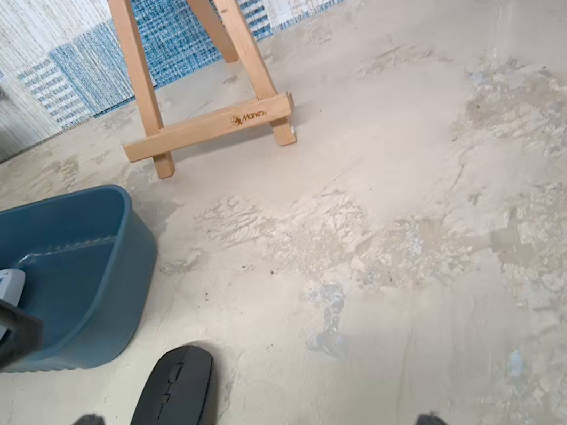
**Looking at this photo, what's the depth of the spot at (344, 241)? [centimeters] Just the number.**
30.9

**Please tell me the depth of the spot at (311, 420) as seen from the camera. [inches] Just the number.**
9.3

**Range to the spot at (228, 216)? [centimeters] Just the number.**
36.9

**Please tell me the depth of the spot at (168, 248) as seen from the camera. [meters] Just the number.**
0.370

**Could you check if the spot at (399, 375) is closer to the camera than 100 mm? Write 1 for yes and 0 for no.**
0

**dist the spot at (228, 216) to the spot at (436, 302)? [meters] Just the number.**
0.206

